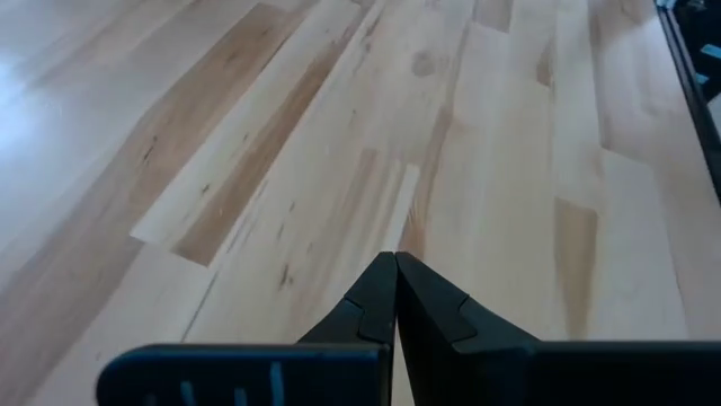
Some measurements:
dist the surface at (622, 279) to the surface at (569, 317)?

5.2 centimetres

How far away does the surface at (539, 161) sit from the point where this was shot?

26.7 centimetres

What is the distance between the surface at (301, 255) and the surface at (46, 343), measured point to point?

11.3 centimetres

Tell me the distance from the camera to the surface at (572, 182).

26.2 centimetres

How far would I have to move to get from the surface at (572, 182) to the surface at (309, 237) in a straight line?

19.4 centimetres

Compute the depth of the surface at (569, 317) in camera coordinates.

20.3 centimetres

